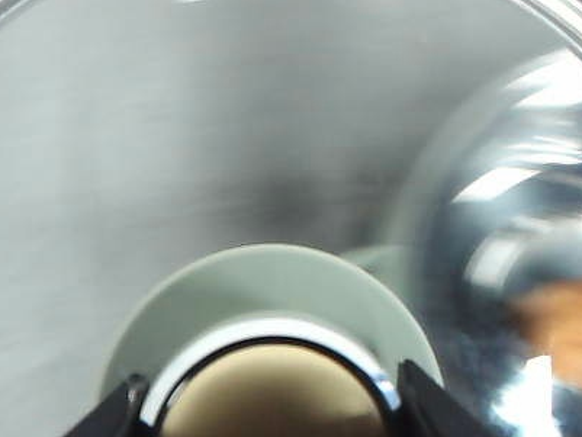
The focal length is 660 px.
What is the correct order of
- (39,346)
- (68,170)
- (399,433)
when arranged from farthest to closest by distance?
(68,170)
(39,346)
(399,433)

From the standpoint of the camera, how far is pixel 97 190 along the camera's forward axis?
43.3cm

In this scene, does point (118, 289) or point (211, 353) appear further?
point (118, 289)

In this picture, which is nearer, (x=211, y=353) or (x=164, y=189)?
(x=211, y=353)

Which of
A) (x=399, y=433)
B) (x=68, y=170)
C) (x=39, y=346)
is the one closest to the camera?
(x=399, y=433)

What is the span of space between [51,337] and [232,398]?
349 millimetres

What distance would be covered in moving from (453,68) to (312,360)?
0.388 meters

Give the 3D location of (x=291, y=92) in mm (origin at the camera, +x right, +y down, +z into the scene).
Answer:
(0, -86, 447)

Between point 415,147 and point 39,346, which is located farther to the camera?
point 415,147

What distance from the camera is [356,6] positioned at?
46.2 centimetres

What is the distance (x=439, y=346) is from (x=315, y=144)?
182 mm

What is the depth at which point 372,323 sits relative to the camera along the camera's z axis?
120mm

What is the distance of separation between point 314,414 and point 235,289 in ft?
0.098

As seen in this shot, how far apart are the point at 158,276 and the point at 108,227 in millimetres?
47

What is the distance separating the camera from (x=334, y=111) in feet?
1.455

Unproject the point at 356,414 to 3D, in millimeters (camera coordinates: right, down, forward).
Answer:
(9, 28, 95)

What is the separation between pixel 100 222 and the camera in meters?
0.428

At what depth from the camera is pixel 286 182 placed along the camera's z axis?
432 mm

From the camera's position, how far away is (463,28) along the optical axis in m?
0.455

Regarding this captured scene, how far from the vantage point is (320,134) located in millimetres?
440

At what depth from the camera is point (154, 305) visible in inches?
4.73

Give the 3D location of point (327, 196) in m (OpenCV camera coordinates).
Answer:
(0.024, -0.014, 0.429)

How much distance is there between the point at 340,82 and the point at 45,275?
0.232 meters
